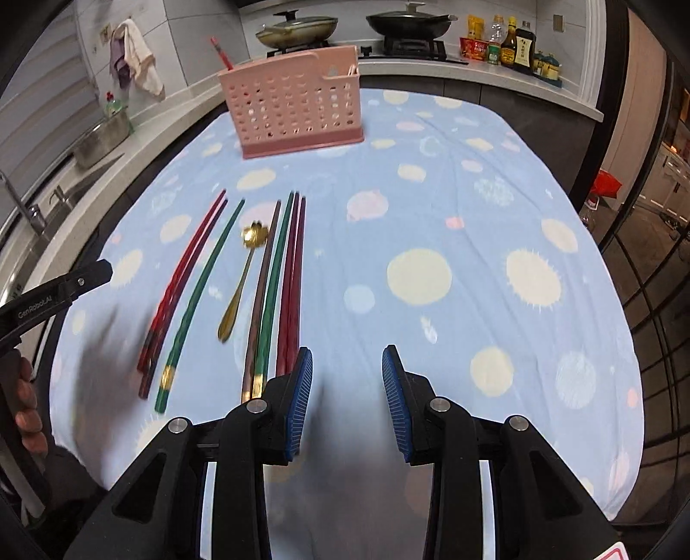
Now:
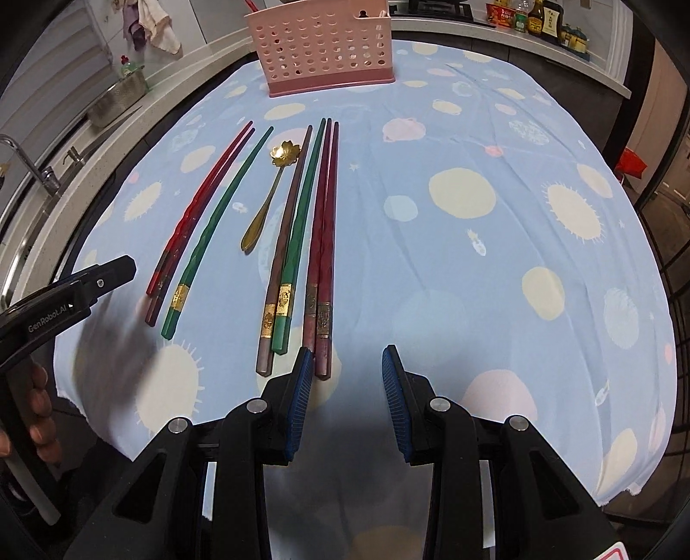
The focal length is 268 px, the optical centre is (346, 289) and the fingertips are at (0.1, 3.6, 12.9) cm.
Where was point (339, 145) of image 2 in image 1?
[305, 226]
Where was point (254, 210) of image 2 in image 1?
[228, 297]
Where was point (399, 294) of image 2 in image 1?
[355, 384]
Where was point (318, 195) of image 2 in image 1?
[284, 284]
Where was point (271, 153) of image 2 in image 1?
[242, 234]
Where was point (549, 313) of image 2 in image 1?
[496, 390]
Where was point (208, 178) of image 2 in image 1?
[186, 254]
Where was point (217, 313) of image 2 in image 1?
[202, 396]
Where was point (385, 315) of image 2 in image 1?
[344, 400]
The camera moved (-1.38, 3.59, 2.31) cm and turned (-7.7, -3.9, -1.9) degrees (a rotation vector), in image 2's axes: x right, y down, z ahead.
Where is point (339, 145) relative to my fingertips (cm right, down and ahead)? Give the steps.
Match in image 1: (305, 226)
Lens distortion: too large to triangulate
Depth by eye: about 21.5 cm
Right of the camera: about -0.7 cm
Down from the camera: about -12.9 cm
Offset = (right, down, depth) - fingertips = (-0.7, -12.9, 21.5) - (0.1, 3.6, 12.9) = (-0.8, -16.5, 8.6) cm
Between the fingers? no
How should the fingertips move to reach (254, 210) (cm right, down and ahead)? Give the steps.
Match in image 1: (228, 297)
Lens distortion: too large to triangulate
Depth by eye: about 19.1 cm
Right of the camera: about -7.1 cm
Down from the camera: about -6.1 cm
Offset = (right, down, depth) - fingertips = (-7.1, -6.1, 19.1) - (0.1, 3.6, 12.9) = (-7.2, -9.7, 6.2) cm
Between the fingers? no
